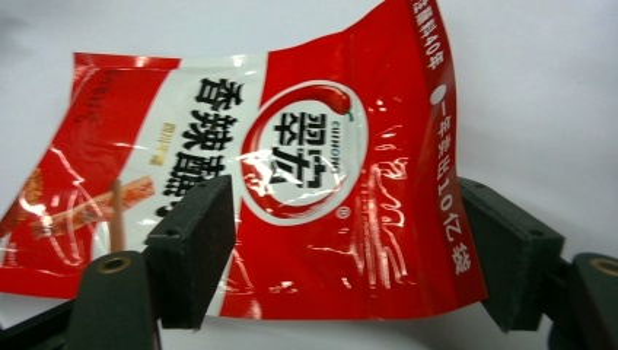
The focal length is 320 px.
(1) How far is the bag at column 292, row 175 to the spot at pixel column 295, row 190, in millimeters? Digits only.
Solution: 8
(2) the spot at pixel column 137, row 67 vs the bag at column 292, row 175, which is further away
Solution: spot at pixel column 137, row 67
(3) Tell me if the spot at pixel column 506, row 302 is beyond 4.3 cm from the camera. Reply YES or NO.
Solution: YES
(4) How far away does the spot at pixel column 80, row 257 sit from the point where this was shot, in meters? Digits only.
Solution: 0.129
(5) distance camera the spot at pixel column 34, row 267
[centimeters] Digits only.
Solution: 12.9
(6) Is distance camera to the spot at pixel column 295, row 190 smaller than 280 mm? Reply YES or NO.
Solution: YES
